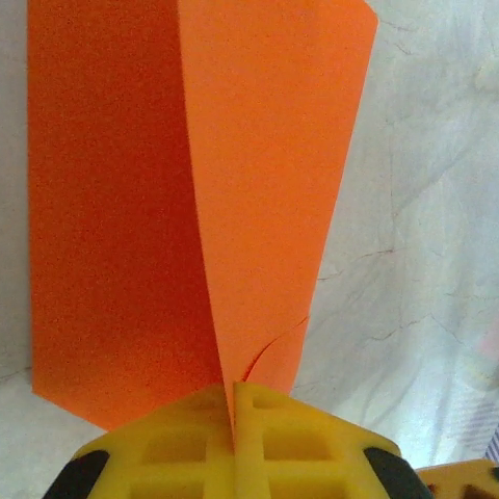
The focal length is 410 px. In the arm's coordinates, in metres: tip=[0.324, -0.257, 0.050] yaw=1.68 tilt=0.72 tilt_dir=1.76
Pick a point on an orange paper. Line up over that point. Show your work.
Orange paper: pixel (190, 122)
Where the gripper would land: (184, 365)
Error right in the picture ≈ 0.007 m
Error up in the picture ≈ 0.060 m
Picture right, in the arm's axes = (cos(yaw), sin(yaw)) = (cos(1.68), sin(1.68)) = (-0.109, 0.994)
Picture up, in the arm's axes = (-sin(yaw), cos(yaw)) = (-0.994, -0.109)
Move = error right * picture right + error up * picture up = 0.007 * (-0.109, 0.994) + 0.060 * (-0.994, -0.109) = (-0.060, 0.000) m
New position = tip + move = (0.324, -0.257) + (-0.060, 0.000) = (0.264, -0.257) m
Distance to move = sqrt((-0.060)^2 + 0.000^2) = 0.060 m
Lined up to begin with (within 0.02 m)? 0.060 >= 0.02, so no
